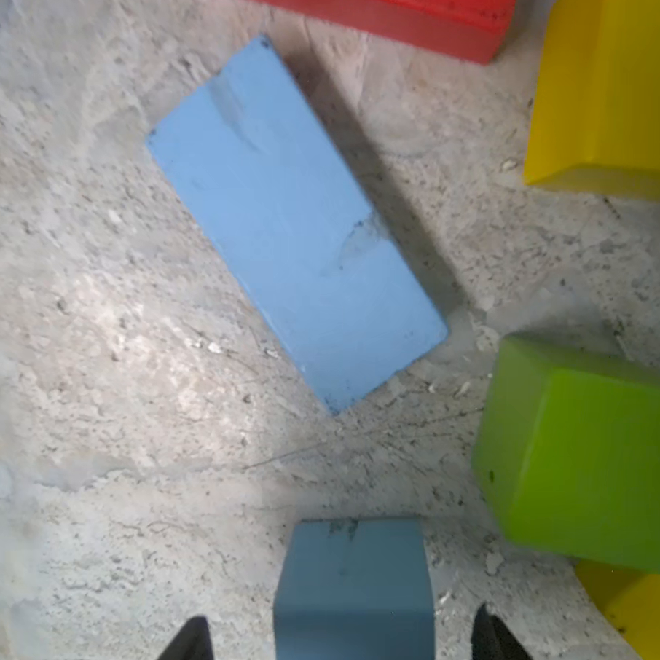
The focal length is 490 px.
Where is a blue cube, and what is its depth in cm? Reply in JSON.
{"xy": [352, 629], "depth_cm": 9.3}
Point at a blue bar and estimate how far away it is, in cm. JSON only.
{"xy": [293, 226], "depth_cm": 9.1}
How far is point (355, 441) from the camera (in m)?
0.115
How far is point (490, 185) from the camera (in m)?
0.101
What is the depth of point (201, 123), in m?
0.087
